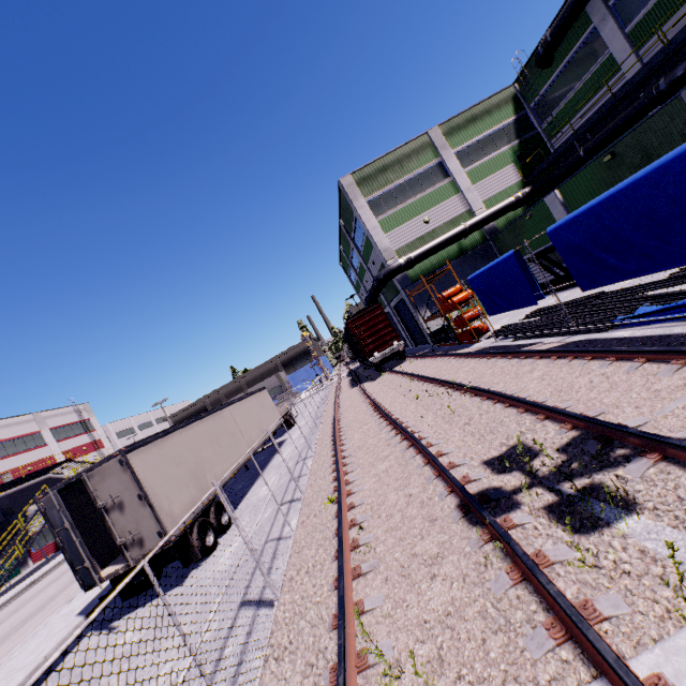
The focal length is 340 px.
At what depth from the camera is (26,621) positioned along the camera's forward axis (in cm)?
1387

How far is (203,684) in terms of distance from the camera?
15.5 ft

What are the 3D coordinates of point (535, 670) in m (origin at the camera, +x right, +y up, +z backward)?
(1.48, -2.52, -2.64)

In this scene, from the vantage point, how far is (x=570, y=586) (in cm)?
309

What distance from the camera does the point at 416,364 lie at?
21203 millimetres

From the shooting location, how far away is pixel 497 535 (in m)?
4.02

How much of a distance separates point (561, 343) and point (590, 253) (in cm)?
283

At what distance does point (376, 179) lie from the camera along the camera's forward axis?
27.3 metres

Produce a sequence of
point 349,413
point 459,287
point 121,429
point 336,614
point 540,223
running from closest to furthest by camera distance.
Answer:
point 336,614, point 349,413, point 459,287, point 540,223, point 121,429

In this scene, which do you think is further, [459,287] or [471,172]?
[471,172]

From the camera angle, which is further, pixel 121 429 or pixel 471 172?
pixel 121 429

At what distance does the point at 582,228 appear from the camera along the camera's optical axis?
26.8 ft

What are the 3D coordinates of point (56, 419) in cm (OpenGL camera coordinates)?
(-3647, -975, -4362)

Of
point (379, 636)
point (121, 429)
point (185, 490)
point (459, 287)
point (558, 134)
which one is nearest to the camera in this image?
point (379, 636)

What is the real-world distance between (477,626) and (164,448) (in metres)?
10.2

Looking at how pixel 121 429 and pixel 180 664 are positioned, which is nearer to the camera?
pixel 180 664

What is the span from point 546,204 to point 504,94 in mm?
13963

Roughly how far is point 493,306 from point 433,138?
19685 mm

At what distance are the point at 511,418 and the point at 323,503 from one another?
4.60 m

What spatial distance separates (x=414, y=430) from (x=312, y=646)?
5.91 m

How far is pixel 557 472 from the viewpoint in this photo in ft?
15.8

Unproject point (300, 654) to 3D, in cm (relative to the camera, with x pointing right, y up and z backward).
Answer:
(-50, -368, -405)

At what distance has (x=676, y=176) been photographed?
5848 mm
